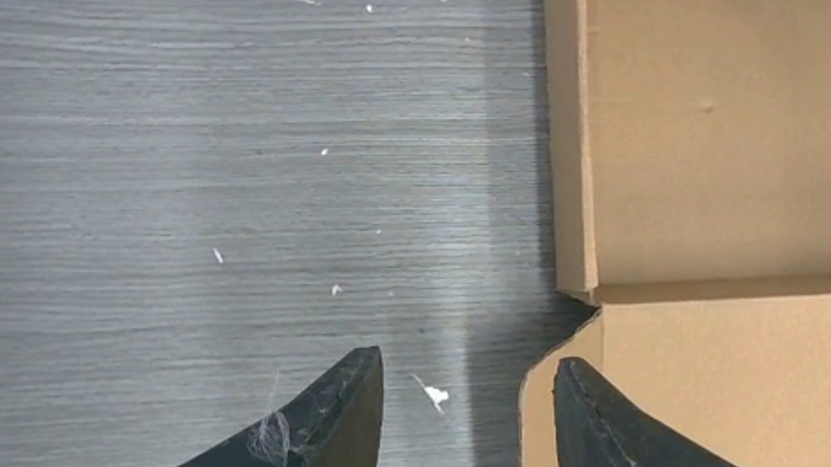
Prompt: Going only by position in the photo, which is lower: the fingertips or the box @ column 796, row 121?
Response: The fingertips.

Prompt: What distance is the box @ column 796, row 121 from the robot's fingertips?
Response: 11.1 in.

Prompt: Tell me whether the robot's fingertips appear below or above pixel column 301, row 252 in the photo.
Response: Below.

